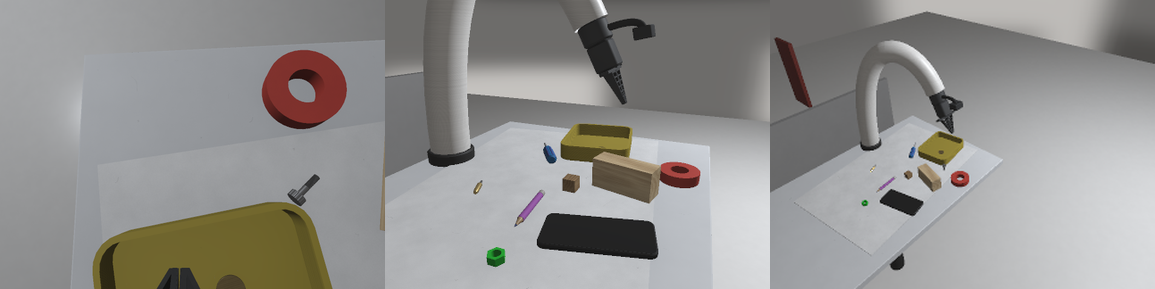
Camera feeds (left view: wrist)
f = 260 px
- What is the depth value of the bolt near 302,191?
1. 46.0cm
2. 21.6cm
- 2. 21.6cm
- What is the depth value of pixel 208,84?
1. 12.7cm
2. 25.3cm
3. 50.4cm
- 2. 25.3cm
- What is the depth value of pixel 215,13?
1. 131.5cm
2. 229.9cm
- 1. 131.5cm
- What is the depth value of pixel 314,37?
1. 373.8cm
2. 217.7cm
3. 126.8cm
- 3. 126.8cm
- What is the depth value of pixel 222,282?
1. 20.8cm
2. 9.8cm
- 1. 20.8cm
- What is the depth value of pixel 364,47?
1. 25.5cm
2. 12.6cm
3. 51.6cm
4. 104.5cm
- 1. 25.5cm
